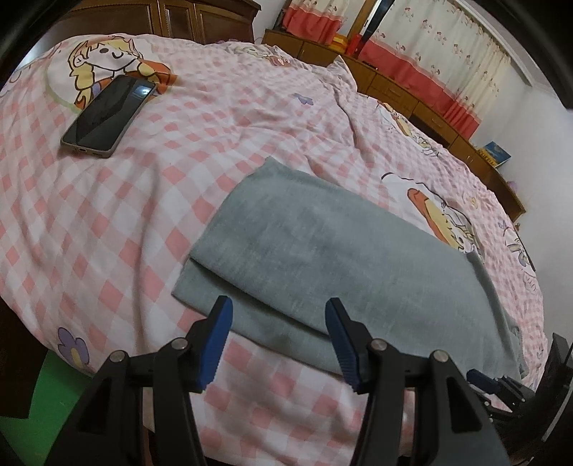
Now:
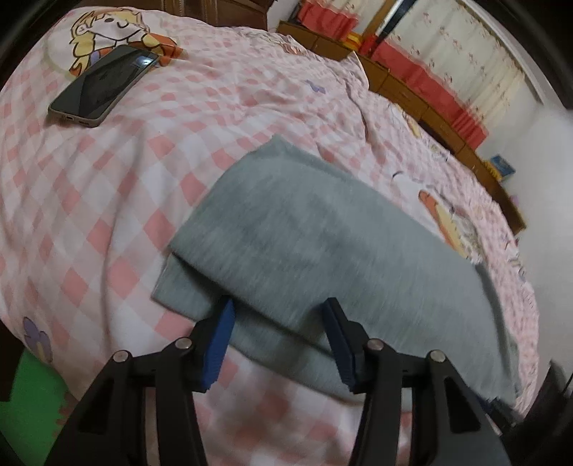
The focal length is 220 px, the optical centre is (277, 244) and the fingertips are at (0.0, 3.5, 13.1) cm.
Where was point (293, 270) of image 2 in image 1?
[290, 269]
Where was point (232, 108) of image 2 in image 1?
[228, 131]
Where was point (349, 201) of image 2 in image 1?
[336, 209]
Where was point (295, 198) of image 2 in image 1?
[288, 211]
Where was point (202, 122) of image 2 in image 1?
[204, 152]
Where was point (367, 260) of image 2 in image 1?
[352, 257]
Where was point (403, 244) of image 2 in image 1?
[387, 242]
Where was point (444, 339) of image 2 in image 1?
[435, 321]
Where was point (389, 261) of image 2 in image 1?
[373, 257]
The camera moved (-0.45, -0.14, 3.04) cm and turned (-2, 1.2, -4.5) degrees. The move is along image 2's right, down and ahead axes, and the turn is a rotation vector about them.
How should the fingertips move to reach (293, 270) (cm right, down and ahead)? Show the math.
Match in image 1: (290, 269)
Lens distortion: small
Without the rotation = (290, 269) rotated by (2, -1.2, 4.5) degrees = (284, 262)
Shift in x = 284 - 293 = -9 px, too small to triangulate
Estimated depth: about 12.2 cm
Right of the camera = (x - centre x) * depth / focal length = (293 - 277) * 12.2 / 220 = 0.9 cm
Down from the camera = (y - centre y) * depth / focal length = (270 - 244) * 12.2 / 220 = 1.4 cm
From the fingertips = (right, down, depth) - fingertips = (0.9, 1.4, 12.2) - (0.0, 3.5, 13.1) = (0.9, -2.1, -0.9) cm
Between the fingers? no
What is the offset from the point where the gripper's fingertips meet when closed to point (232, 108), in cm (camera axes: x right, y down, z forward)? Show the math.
Match in image 1: (228, 131)
Lens distortion: too large to triangulate
Estimated depth: about 21.8 cm
Right of the camera: about -5.2 cm
Down from the camera: about -16.0 cm
From the fingertips = (right, down, depth) - fingertips = (-5.2, -16.0, 21.8) - (0.0, 3.5, 13.1) = (-5.2, -19.5, 8.7) cm
Between the fingers? no
